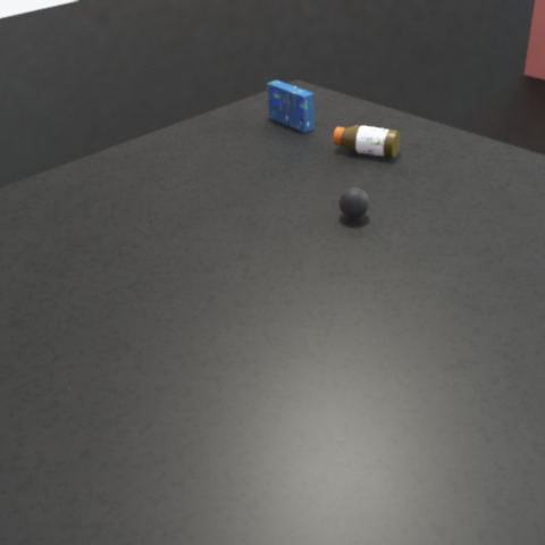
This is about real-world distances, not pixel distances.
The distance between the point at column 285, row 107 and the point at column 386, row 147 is 9.2 in.
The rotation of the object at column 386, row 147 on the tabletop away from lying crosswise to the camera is 25 deg.
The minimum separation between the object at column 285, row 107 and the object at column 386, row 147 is 3.2 in.
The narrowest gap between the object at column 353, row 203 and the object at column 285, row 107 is 11.6 in.
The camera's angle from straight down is 56 deg.
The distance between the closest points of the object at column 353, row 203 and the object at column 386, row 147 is 6.7 in.
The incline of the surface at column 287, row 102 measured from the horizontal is 90 deg.
